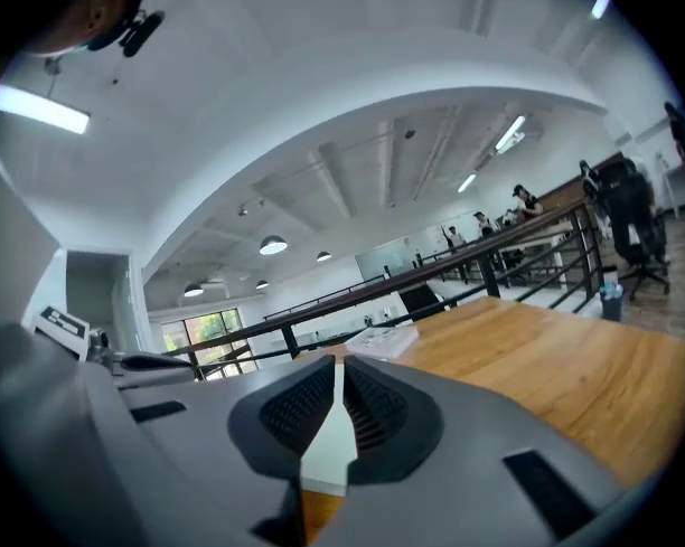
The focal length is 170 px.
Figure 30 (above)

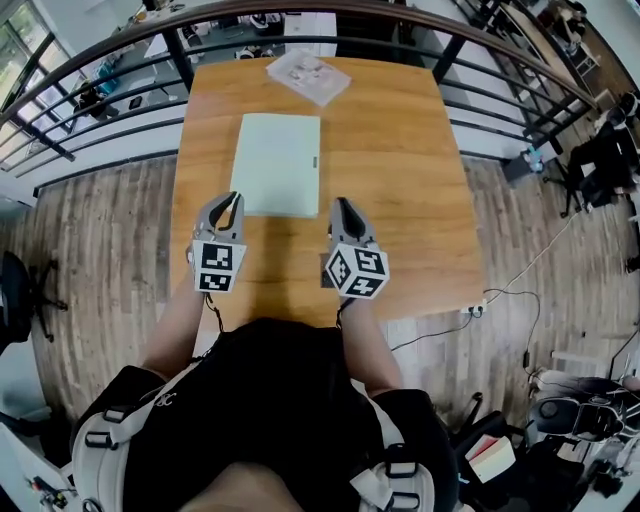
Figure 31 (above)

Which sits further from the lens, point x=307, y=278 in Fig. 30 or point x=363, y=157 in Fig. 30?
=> point x=307, y=278 in Fig. 30
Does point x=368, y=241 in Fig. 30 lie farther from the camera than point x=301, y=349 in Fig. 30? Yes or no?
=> yes
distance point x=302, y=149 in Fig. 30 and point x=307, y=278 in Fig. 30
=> about 20.5 feet
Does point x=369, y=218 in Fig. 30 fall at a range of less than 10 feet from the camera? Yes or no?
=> no
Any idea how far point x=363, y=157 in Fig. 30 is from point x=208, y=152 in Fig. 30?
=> about 10.7 feet
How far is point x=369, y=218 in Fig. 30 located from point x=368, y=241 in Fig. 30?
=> about 3.0 feet
